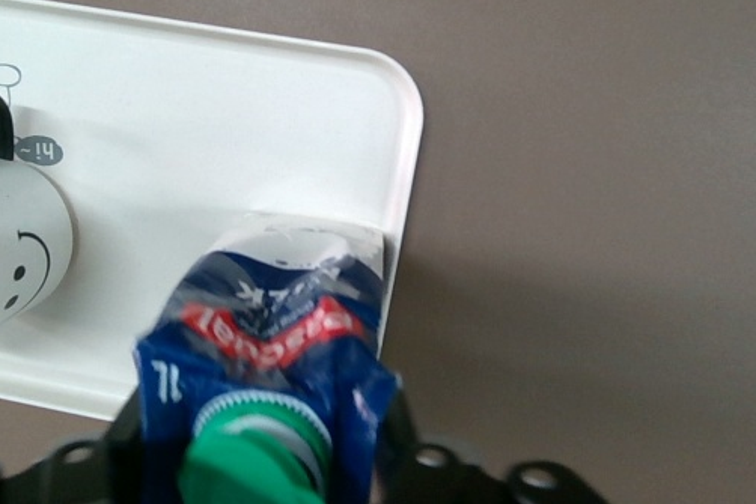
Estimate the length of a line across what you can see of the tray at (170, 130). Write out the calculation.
Real size ~ 22.4 cm
Edges: (85, 414), (146, 17)
Apparent size = sqrt((146 - 85)**2 + (414 - 17)**2) = 402 px
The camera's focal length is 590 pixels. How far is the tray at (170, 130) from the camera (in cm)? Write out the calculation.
Distance from the camera = focal length * real size / apparent size = 590 * 22.4 / 402 = 32.9 cm
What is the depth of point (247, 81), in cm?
30.4
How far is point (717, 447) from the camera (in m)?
0.310
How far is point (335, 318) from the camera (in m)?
0.139
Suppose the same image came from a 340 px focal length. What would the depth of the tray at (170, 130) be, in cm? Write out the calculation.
Distance from the camera = focal length * real size / apparent size = 340 * 22.4 / 402 = 18.9 cm
